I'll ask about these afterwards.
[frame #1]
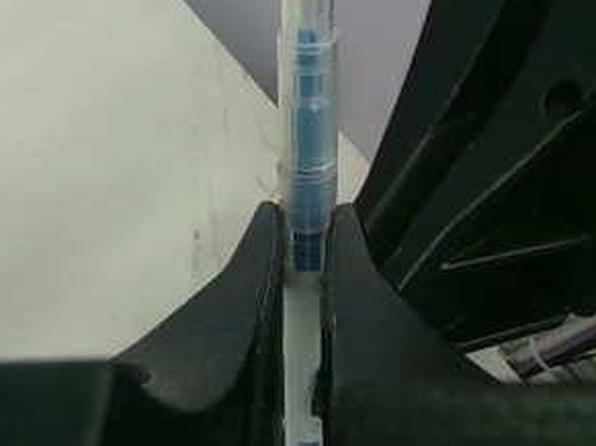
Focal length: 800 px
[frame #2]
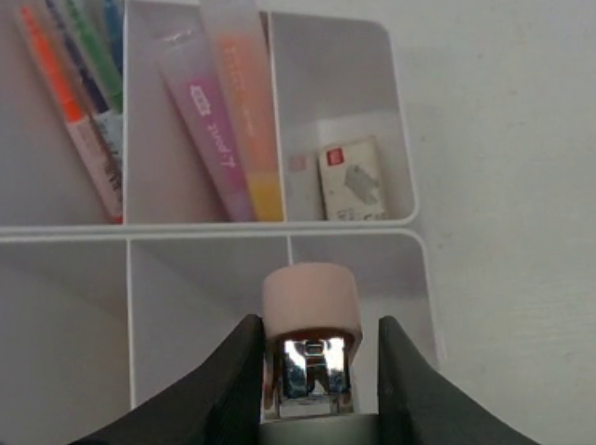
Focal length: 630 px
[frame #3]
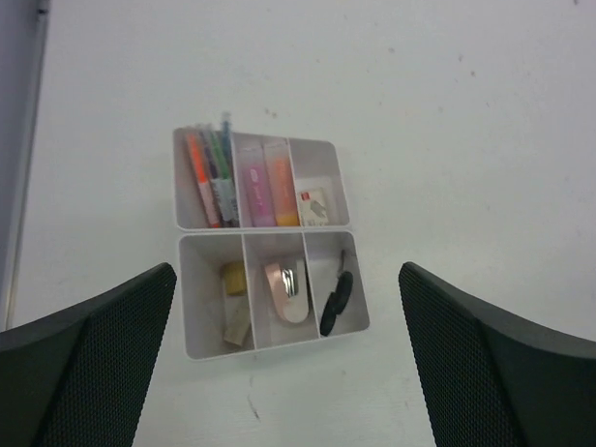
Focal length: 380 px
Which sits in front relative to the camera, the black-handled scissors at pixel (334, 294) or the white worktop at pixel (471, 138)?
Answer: The black-handled scissors is the nearer one.
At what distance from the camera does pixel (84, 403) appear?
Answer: That's 90mm.
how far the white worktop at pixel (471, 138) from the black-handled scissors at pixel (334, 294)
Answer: About 273mm, straight-line.
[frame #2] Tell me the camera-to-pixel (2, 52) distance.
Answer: The camera is 241mm from pixel (2, 52).
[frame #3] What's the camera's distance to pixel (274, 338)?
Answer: Depth: 386mm.
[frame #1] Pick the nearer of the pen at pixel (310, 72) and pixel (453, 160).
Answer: Closer: the pen at pixel (310, 72)
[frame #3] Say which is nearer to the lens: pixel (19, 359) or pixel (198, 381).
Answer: Pixel (19, 359) is the nearer one.
